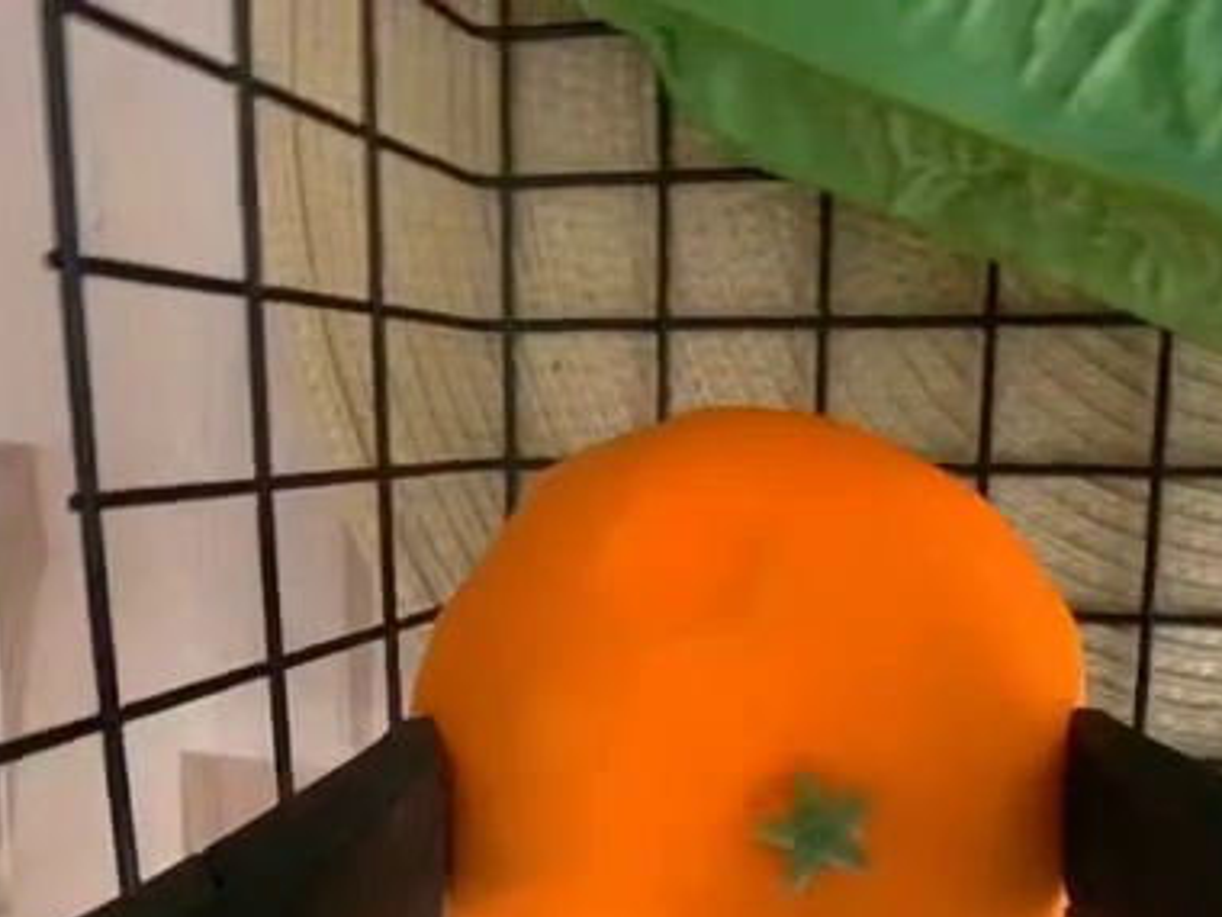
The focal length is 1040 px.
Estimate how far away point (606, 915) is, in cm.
9.5
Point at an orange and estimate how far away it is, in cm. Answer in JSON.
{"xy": [750, 680], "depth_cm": 9.4}
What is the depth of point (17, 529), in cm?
21.5
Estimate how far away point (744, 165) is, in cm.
17.9
